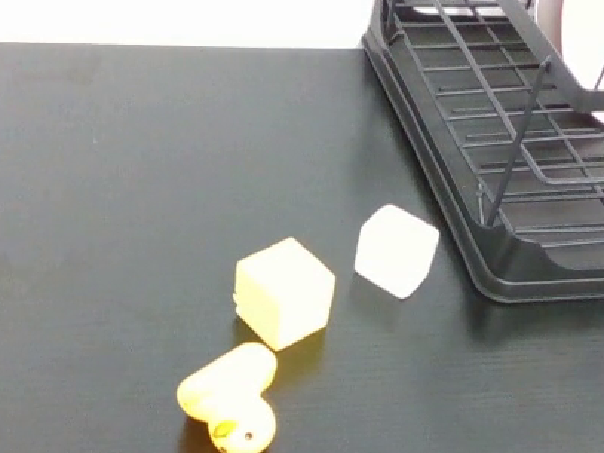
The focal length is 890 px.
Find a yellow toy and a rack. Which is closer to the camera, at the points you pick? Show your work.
Yellow toy: at (220, 394), depth ≈ 39.7 cm
Rack: at (563, 205), depth ≈ 56.5 cm
Depths: 39.7 < 56.5
Answer: yellow toy
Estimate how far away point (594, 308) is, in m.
0.52
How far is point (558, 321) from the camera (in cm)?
50.5
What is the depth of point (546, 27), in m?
0.59
